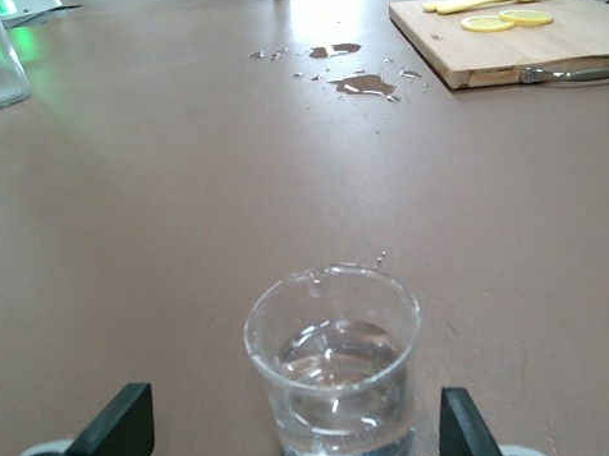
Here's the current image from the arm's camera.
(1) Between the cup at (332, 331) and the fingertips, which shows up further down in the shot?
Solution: The fingertips.
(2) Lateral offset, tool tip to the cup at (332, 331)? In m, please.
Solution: 0.011m to the right.
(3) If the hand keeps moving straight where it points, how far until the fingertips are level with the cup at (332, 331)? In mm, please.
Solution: 26mm.
